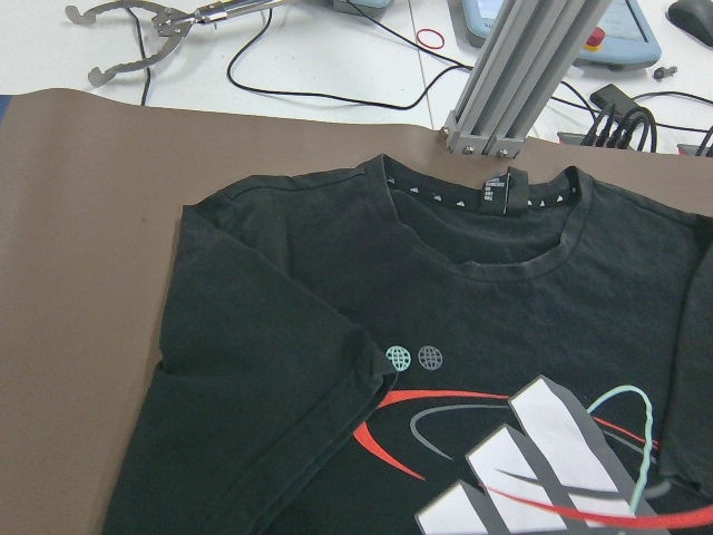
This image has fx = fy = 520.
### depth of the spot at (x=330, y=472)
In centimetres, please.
approx. 31 centimetres

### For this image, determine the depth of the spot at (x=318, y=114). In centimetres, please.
approx. 61 centimetres

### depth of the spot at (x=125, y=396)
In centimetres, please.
approx. 31 centimetres

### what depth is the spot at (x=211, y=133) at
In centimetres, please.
approx. 43 centimetres

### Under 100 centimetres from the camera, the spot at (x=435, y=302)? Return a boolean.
true

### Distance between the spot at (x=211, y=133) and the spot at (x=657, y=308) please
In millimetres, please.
approx. 392 millimetres

